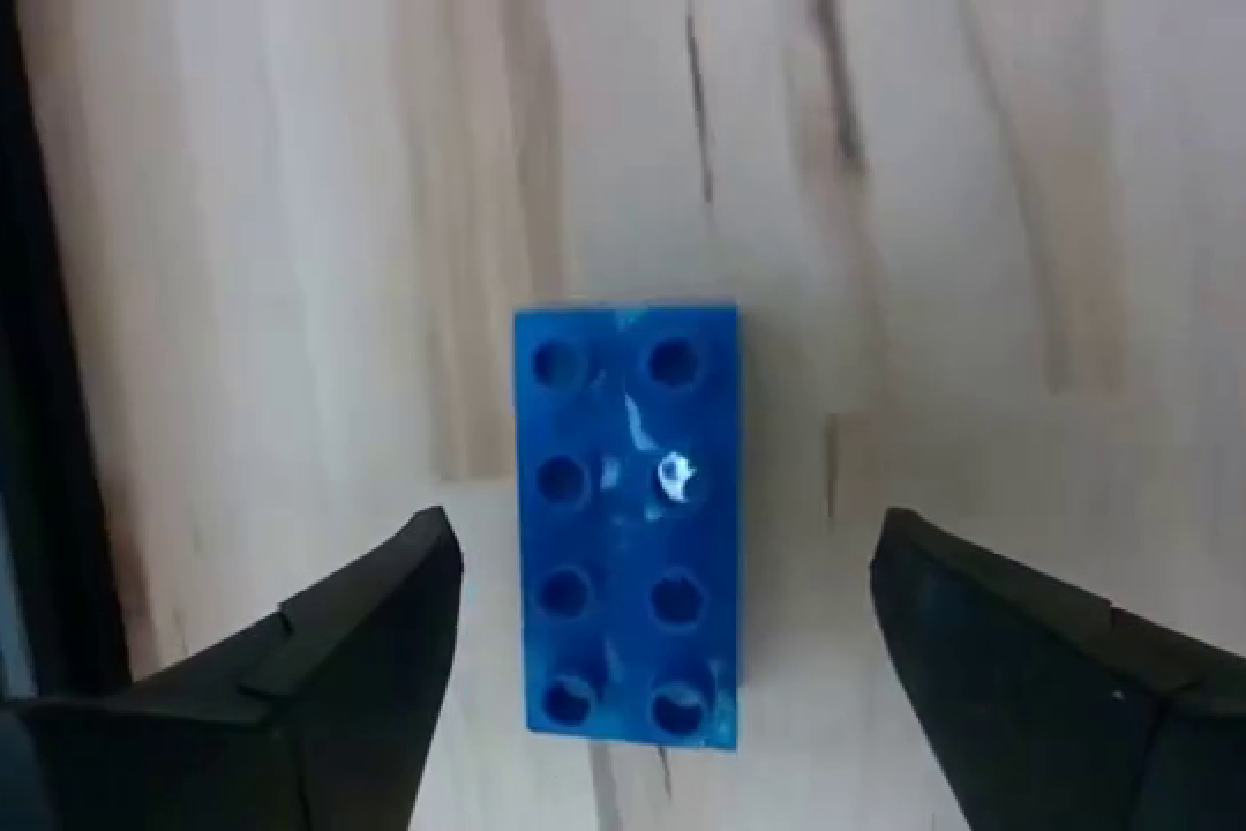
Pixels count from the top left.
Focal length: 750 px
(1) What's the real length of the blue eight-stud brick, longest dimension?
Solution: Approximately 2.6 inches
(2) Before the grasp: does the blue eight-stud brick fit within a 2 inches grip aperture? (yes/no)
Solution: Yes
